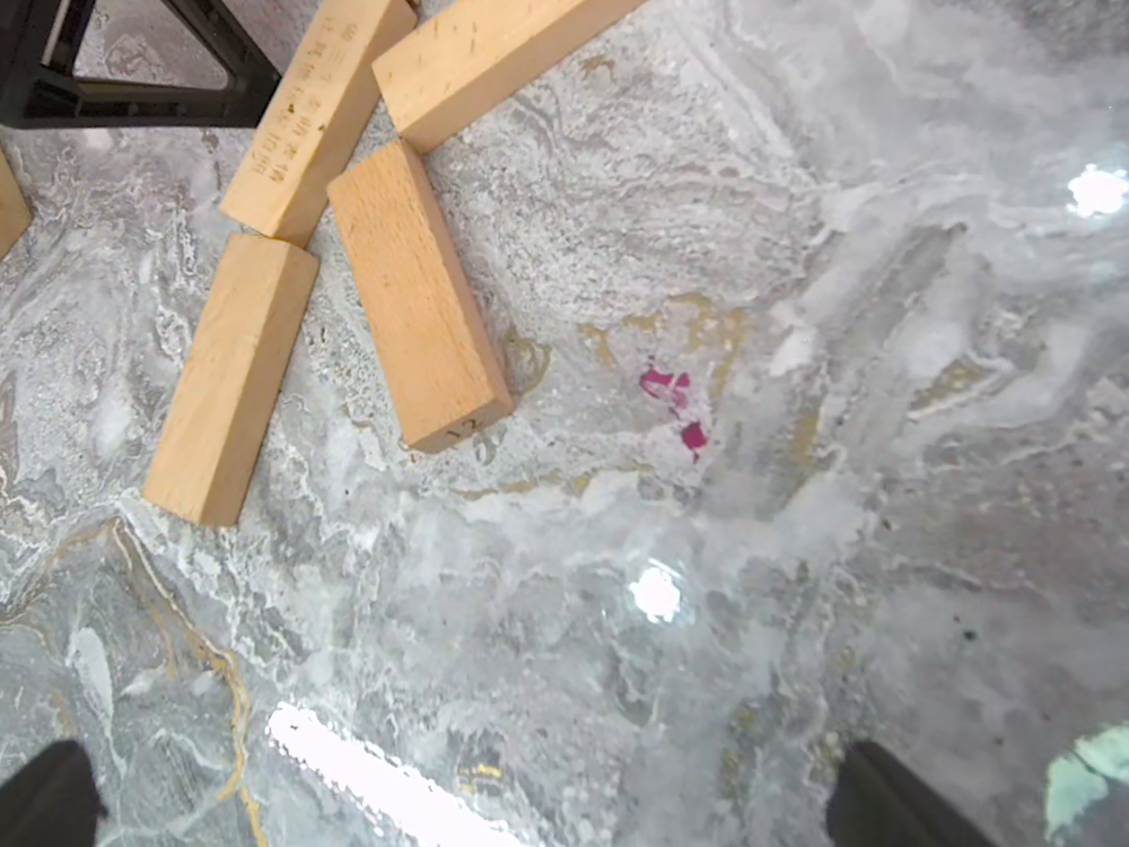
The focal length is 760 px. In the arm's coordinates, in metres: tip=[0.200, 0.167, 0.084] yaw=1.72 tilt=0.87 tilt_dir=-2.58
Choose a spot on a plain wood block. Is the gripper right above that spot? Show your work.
Plain wood block: pixel (329, 88)
Going straight down, the gripper lands at: (609, 720)
Error right in the image ≈ -0.069 m
Error up in the image ≈ 0.153 m
Image right, in the arm's axes = (cos(yaw), sin(yaw)) = (cos(1.72), sin(1.72)) = (-0.149, 0.989)
Image up, in the arm's axes = (-sin(yaw), cos(yaw)) = (-0.989, -0.149)
Move = error right × image right + error up × image up = -0.069 × (-0.149, 0.989) + 0.153 × (-0.989, -0.149) = (-0.141, -0.091) m
Target = tip + move = (0.200, 0.167) + (-0.141, -0.091) = (0.059, 0.076) m
Distance to move = √((-0.141)² + (-0.091)²) = 0.168 m
Lined up (within 0.02 m)? 0.168 ≥ 0.02, so no
